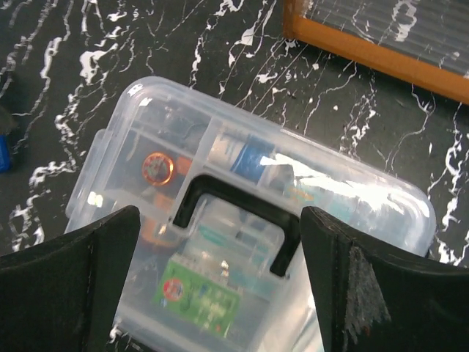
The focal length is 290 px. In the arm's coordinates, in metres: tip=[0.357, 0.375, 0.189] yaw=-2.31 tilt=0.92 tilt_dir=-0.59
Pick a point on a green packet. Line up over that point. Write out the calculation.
Green packet: at (199, 296)
Where the gripper would land: (230, 206)
Offset right in the picture ≈ -0.023 m
Offset up in the picture ≈ -0.061 m
Picture right, in the arm's axes = (cos(yaw), sin(yaw)) = (cos(-2.31), sin(-2.31)) = (-0.674, -0.739)
Picture up, in the arm's axes = (-sin(yaw), cos(yaw)) = (0.739, -0.674)
Move = offset right × picture right + offset up × picture up = -0.023 × (-0.674, -0.739) + (-0.061) × (0.739, -0.674) = (-0.030, 0.058) m
New position = tip + move = (0.357, 0.375) + (-0.030, 0.058) = (0.327, 0.433) m
Length of the move = √((-0.030)² + 0.058²) = 0.065 m
Already lined up (within 0.02 m)? 0.065 ≥ 0.02, so no
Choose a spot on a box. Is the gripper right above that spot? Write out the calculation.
Box: at (220, 181)
Where the gripper would land: (230, 206)
Offset right in the picture ≈ -0.006 m
Offset up in the picture ≈ 0.016 m
Picture right, in the arm's axes = (cos(yaw), sin(yaw)) = (cos(-2.31), sin(-2.31)) = (-0.674, -0.739)
Picture up, in the arm's axes = (-sin(yaw), cos(yaw)) = (0.739, -0.674)
Move = offset right × picture right + offset up × picture up = -0.006 × (-0.674, -0.739) + 0.016 × (0.739, -0.674) = (0.016, -0.006) m
New position = tip + move = (0.357, 0.375) + (0.016, -0.006) = (0.373, 0.369) m
Length of the move = √(0.016² + (-0.006)²) = 0.017 m
Lined up (within 0.02 m)? 0.017 < 0.02, so yes
